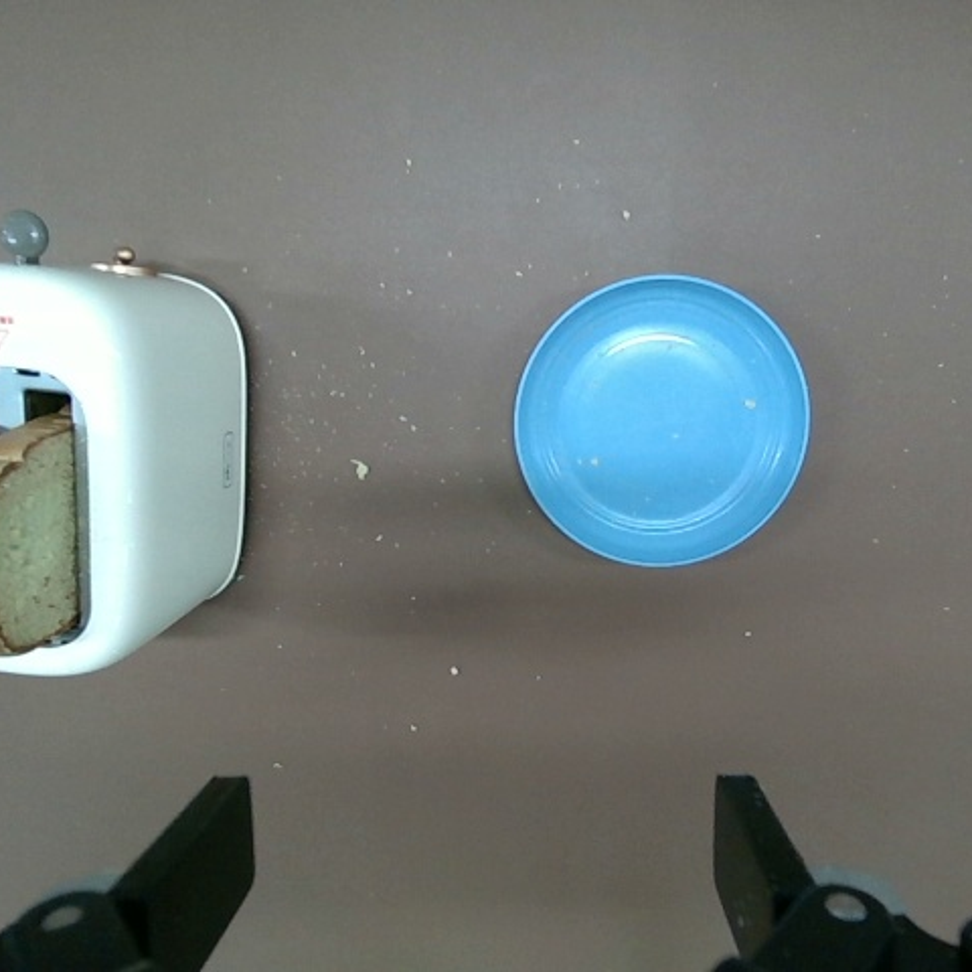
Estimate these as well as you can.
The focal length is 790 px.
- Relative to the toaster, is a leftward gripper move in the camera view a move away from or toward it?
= toward
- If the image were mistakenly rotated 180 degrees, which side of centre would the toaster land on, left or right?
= right
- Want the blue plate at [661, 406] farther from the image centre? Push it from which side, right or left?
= left
